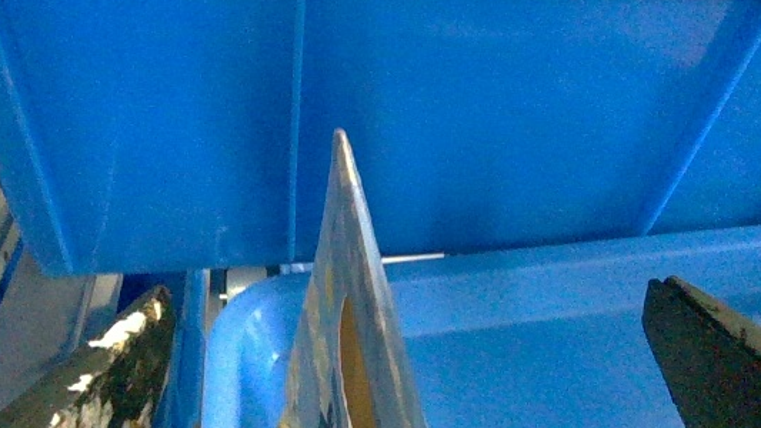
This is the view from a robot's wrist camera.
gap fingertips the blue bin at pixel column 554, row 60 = 0.16 m.
